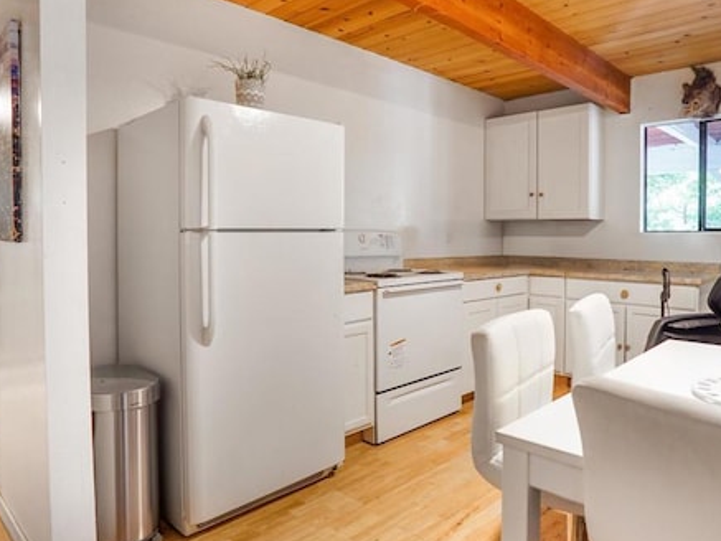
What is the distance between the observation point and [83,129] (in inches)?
72.9

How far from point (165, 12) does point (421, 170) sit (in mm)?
1975

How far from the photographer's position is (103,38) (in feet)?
8.96

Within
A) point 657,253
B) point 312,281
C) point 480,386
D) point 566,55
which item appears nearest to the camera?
point 480,386

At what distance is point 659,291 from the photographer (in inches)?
138

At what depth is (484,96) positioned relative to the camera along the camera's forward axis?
4764 millimetres

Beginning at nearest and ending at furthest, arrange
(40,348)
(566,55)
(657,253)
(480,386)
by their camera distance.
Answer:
(480,386)
(40,348)
(566,55)
(657,253)

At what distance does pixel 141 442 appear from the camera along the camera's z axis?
7.05 ft

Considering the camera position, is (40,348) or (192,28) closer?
(40,348)

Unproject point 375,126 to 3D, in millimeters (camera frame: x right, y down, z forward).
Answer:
(111, -959, 3892)

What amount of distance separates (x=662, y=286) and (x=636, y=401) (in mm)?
3130

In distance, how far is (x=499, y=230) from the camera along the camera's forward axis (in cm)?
500

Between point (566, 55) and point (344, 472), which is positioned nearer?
point (344, 472)

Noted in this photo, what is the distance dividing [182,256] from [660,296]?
2.85 metres

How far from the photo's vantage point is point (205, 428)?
2.21 metres

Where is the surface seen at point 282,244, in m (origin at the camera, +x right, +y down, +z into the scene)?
(-0.31, -0.10, 2.43)

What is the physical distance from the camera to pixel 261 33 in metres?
3.28

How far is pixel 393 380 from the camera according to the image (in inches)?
123

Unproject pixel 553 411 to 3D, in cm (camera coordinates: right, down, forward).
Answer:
(44, 32, 126)

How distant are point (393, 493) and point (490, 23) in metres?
2.22

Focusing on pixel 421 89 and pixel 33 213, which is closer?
pixel 33 213

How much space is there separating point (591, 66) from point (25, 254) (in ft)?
11.0

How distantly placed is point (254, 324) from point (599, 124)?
3277mm
